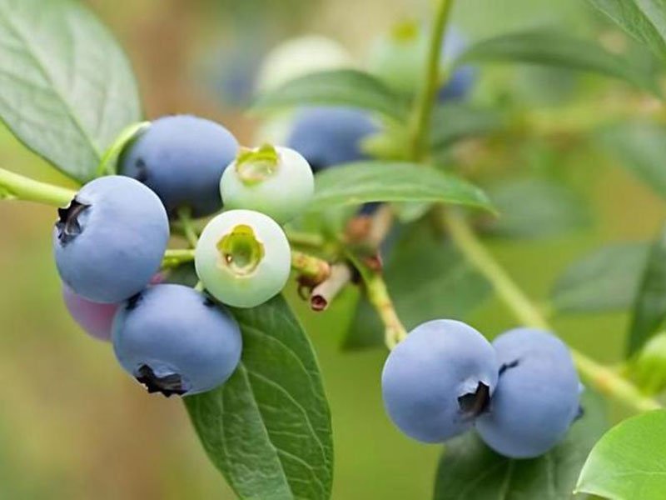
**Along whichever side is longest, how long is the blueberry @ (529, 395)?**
15 millimetres.

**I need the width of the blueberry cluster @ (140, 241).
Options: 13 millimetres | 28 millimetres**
28 millimetres

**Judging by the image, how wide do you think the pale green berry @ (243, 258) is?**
11 millimetres.

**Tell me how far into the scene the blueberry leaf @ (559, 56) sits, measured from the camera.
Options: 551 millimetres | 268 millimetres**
268 millimetres

